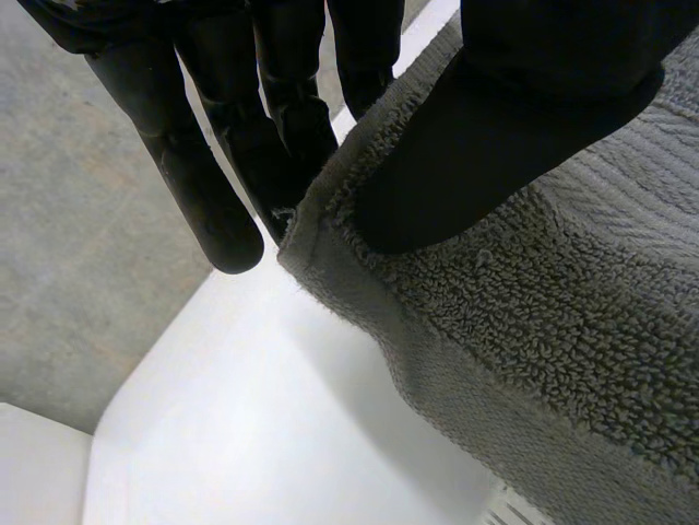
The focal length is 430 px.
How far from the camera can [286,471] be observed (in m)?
0.254

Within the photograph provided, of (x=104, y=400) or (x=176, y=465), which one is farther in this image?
(x=104, y=400)

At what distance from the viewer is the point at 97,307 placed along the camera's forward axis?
0.470m

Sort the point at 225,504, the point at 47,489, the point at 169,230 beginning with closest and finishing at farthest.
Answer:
the point at 225,504 → the point at 47,489 → the point at 169,230

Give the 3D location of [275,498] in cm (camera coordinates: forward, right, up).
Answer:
(24.6, -4.3, -13.4)

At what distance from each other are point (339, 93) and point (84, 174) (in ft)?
0.990

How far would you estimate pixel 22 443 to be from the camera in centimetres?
40.5

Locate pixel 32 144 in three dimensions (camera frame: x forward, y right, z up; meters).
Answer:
(0.410, -0.307, 0.117)

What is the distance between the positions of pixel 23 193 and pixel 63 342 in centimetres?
16.2

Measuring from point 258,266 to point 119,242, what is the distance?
16.0cm

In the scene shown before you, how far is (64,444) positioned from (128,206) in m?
0.257

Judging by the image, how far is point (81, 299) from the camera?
46.0 centimetres

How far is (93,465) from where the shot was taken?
1.376ft

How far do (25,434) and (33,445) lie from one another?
0.016 m

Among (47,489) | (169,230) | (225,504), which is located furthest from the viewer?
(169,230)

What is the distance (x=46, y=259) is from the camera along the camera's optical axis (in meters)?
0.437

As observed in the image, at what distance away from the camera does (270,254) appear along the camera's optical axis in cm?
44.0

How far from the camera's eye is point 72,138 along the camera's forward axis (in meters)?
0.423

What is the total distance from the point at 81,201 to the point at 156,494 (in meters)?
0.298

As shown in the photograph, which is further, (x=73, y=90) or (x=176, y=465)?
(x=73, y=90)

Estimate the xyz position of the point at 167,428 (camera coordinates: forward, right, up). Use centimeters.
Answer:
(36.6, -15.7, -13.9)

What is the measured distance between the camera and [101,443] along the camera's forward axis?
43.9 centimetres
